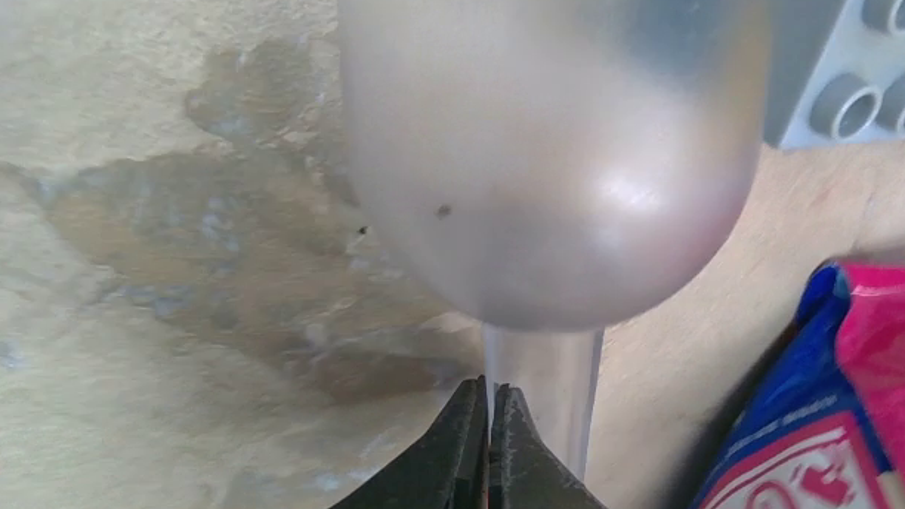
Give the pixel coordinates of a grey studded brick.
(x=865, y=42)
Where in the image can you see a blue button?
Blue button not found
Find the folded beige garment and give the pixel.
Can't see any folded beige garment
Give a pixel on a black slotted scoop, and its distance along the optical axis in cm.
No black slotted scoop visible
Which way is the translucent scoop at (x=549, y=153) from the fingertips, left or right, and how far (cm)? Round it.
Right by 1 centimeter
